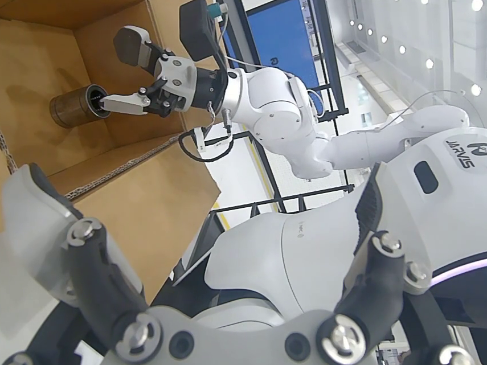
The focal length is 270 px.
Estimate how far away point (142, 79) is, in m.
0.460
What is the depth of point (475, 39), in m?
4.135
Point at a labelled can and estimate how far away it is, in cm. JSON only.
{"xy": [77, 107], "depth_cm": 37.8}
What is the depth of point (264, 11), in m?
2.885
